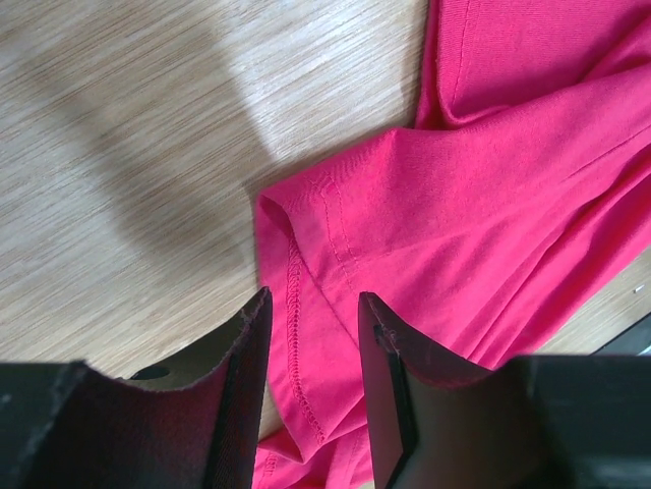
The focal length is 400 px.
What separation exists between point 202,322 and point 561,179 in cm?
17.2

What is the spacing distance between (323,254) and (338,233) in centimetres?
1.1

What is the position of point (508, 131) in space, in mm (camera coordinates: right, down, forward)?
(71, -45, 156)

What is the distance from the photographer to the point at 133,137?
0.11m

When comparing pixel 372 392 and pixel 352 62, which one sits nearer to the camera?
pixel 372 392

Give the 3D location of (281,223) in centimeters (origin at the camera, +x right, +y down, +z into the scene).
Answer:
(-1.7, -0.9, 15.1)

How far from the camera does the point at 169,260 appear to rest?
0.14m

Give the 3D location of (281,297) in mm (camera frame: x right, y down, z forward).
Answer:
(-20, 22, 173)

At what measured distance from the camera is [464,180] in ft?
0.52

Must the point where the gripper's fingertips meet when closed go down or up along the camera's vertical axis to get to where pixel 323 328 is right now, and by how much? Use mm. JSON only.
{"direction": "down", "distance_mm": 22}

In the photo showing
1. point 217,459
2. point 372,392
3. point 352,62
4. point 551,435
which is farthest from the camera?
point 352,62

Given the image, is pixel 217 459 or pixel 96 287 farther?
pixel 96 287

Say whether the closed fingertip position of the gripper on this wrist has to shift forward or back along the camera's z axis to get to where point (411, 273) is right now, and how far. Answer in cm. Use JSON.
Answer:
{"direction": "forward", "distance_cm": 4.0}

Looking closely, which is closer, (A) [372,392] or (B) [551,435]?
(B) [551,435]

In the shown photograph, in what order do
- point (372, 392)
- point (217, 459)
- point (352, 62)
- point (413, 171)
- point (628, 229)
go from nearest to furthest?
point (217, 459) < point (372, 392) < point (352, 62) < point (413, 171) < point (628, 229)

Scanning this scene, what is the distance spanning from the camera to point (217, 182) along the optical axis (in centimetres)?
13.3

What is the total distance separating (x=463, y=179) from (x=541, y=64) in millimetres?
56

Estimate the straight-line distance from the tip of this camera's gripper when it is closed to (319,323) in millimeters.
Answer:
46

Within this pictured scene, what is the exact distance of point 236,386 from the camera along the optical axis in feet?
0.27

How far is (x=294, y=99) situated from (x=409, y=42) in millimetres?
44

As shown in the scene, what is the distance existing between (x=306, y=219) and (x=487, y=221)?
0.08 metres

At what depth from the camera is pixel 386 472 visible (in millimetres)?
88

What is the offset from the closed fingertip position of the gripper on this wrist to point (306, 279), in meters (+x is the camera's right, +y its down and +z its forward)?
(-0.005, -0.004, 0.021)

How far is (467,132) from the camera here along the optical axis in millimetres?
148

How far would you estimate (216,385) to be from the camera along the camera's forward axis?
0.215 ft

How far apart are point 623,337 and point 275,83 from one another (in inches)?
20.89

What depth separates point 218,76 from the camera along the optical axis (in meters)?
0.11
